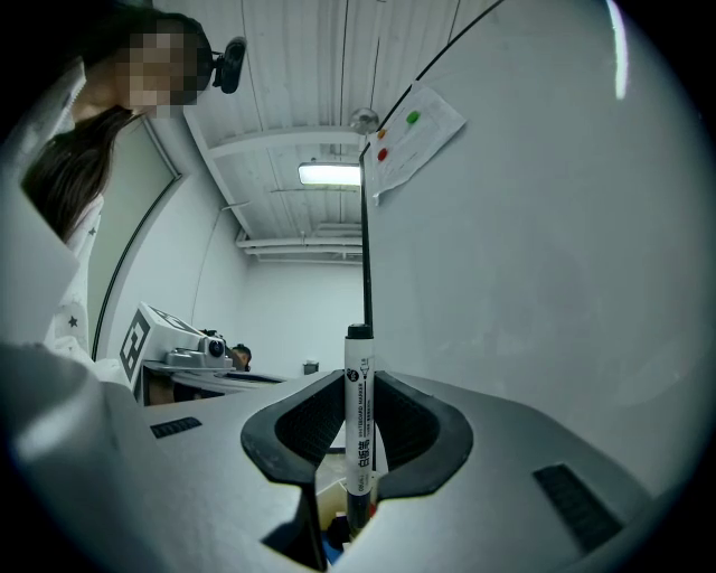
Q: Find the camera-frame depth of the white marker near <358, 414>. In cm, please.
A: 8.6 cm
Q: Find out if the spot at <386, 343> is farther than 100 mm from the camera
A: Yes
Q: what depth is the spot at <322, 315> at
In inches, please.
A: 83.3 in
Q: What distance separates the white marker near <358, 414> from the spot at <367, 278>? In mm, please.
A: 216 mm
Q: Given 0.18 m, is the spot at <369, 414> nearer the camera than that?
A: Yes
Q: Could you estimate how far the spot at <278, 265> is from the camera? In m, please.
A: 2.331 m
